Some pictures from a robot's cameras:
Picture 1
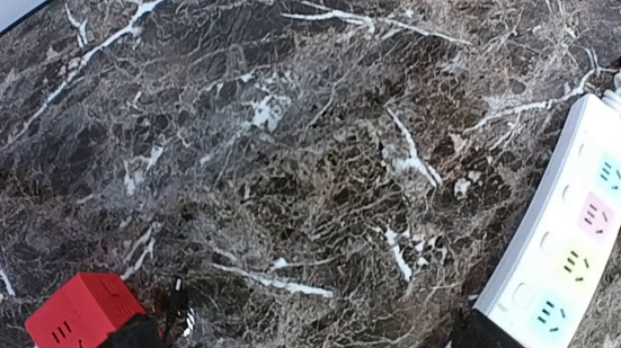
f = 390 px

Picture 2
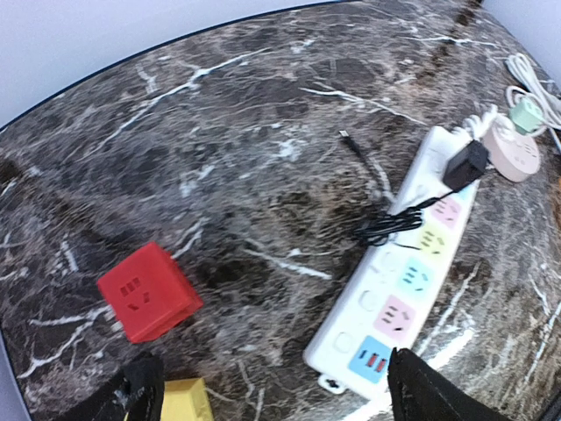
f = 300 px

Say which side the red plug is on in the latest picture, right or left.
left
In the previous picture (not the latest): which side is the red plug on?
left
